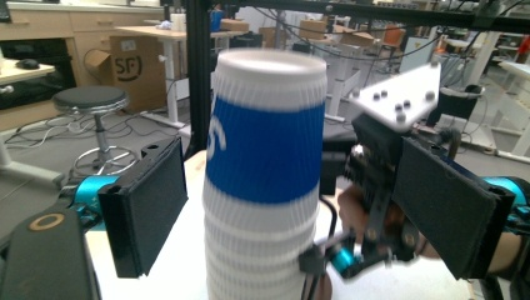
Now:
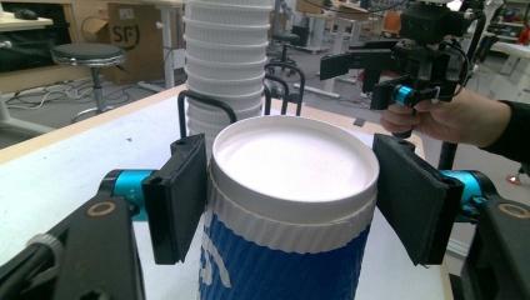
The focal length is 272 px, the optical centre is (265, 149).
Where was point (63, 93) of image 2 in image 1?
[65, 128]
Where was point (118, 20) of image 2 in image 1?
[120, 52]
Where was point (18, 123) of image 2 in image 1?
[18, 167]
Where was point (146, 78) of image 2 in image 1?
[149, 108]
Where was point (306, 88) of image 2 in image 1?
hidden
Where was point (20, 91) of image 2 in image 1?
[22, 127]
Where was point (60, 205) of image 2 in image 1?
out of view
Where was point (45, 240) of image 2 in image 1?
on the gripper
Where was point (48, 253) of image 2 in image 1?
on the gripper
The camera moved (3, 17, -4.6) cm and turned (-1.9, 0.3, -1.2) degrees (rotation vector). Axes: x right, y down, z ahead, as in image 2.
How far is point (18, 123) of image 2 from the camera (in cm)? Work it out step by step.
Match in image 1: (18, 167)
Lens distortion: small
Without the rotation = (18, 167) rotated by (1.9, -0.3, 1.2) degrees = (15, 153)
Shift in y = 153 − 123 = 30 px
Pixels from centre = 153 − 149 = 4 px
Depth = (focal length × move down − pixels from centre × move ahead) / shift = (272 × 17 − 4 × (-4.6)) / 30 = (4624 − (-18.4)) / 30 = 4642.4 / 30 = 154.7 cm
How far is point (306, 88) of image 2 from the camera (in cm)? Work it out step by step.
Match in image 1: hidden, so can't triangulate
Estimated depth ≈ 289.0 cm
